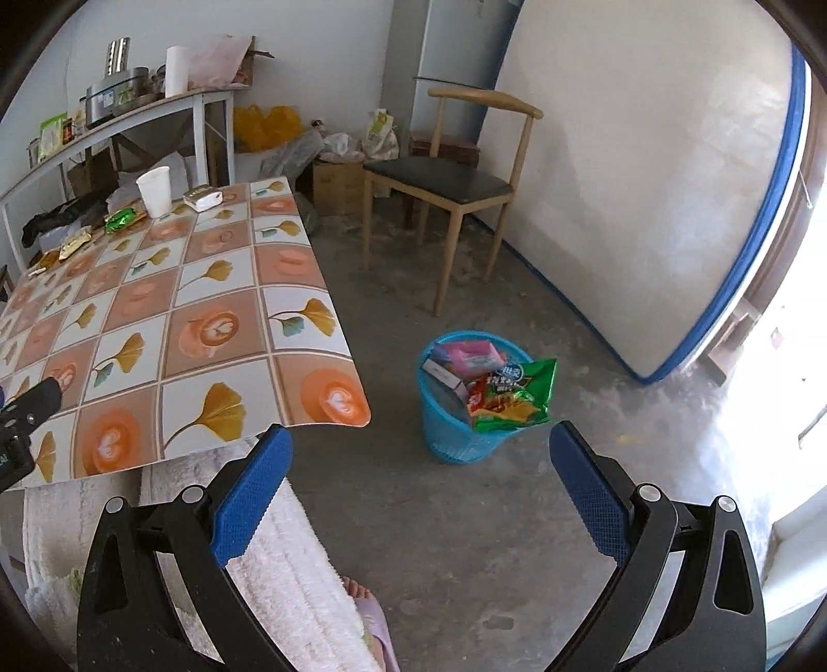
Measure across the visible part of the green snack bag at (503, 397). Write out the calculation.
Physical span ≈ 15.7 cm
Edge pixels: (468, 401), (552, 392)
Apparent span = √((552 − 468)² + (401 − 392)²) = 84 px
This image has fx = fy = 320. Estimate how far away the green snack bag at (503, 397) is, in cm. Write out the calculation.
Depth = focal length × physical span ÷ apparent span = 320 × 15.7 ÷ 84 = 59.8 cm
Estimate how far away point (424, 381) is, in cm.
56.4
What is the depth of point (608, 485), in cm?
7.0
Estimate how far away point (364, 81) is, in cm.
162.3
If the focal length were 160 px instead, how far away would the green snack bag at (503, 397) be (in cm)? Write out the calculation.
Depth = focal length × physical span ÷ apparent span = 160 × 15.7 ÷ 84 = 29.9 cm
